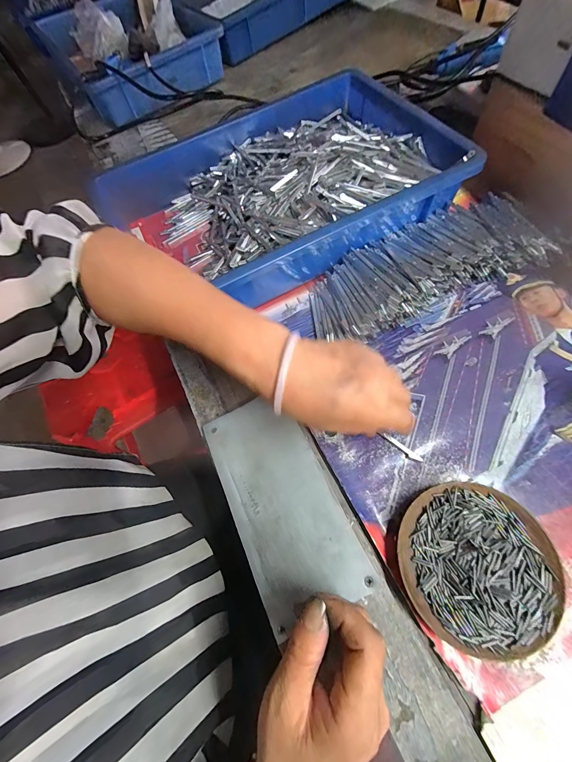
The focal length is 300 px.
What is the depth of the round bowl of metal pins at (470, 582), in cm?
24.0
